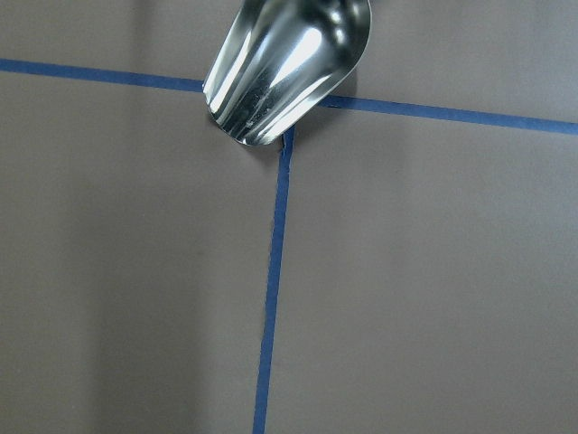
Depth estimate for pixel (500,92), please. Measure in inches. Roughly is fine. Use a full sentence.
The z-distance from the camera to pixel (500,92) is 14 in.
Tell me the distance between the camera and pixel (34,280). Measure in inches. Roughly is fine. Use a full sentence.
The picture puts pixel (34,280) at a depth of 14 in.
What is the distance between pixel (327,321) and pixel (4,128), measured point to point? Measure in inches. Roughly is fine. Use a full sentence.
The distance separating pixel (327,321) and pixel (4,128) is roughly 12 in.
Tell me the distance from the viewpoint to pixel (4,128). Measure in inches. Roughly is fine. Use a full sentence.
From the lens, pixel (4,128) is about 13 in away.
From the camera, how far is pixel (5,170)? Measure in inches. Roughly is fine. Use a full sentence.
Measured from the camera, pixel (5,170) is 13 in away.
